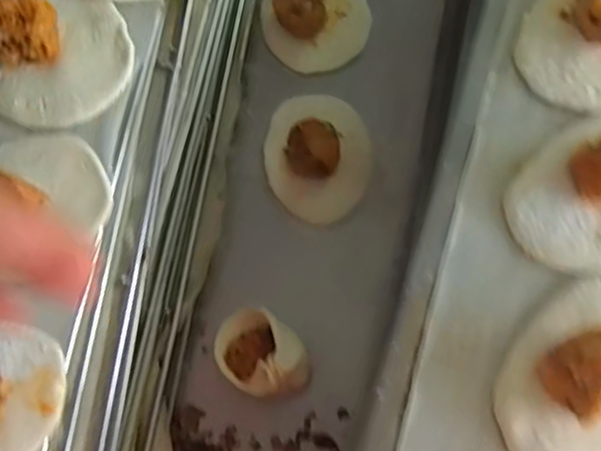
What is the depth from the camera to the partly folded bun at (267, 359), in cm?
43.2
